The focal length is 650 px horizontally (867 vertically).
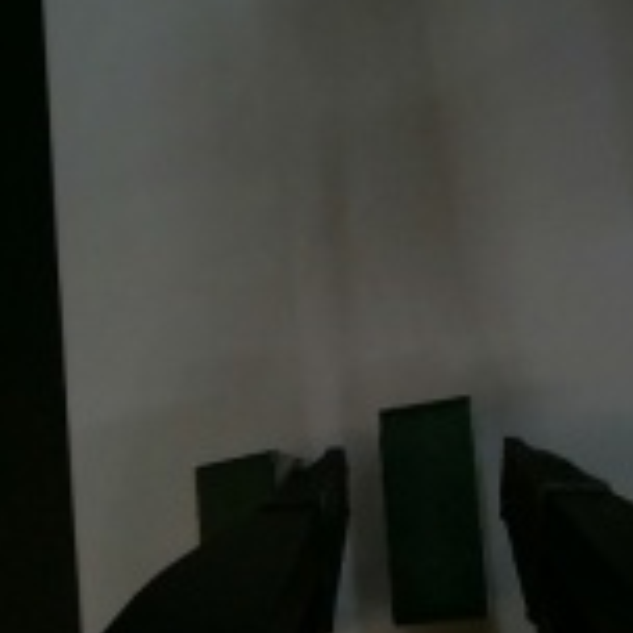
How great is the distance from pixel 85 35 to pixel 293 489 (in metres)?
0.16

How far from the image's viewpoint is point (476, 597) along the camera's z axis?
0.14 metres

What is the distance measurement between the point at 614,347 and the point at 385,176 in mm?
74

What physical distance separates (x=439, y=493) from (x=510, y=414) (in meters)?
0.04

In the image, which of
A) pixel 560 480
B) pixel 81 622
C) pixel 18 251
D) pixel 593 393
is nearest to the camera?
pixel 560 480

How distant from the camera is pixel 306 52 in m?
0.21

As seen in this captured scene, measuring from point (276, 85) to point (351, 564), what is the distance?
4.39 inches

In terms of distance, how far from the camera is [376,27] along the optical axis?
0.20 m

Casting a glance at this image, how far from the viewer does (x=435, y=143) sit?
0.19 meters

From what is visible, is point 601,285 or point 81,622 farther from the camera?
point 81,622

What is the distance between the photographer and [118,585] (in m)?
0.19

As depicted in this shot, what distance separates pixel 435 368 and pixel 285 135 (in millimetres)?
72

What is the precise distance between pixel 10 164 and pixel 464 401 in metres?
0.17

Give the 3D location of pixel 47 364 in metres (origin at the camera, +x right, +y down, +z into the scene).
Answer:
(-0.085, 0.012, 0.213)

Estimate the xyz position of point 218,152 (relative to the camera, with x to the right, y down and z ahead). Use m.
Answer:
(-0.030, -0.038, 0.210)

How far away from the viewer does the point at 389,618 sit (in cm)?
17.1

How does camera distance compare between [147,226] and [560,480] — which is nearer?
[560,480]

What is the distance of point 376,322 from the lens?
0.613 ft

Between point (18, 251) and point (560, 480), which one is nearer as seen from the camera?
point (560, 480)

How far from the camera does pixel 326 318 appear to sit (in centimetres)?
19.1

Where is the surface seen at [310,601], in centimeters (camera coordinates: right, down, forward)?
(-0.1, 3.8, 11.4)

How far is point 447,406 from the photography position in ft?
0.47

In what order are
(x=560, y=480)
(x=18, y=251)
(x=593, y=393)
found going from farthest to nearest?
(x=18, y=251), (x=593, y=393), (x=560, y=480)
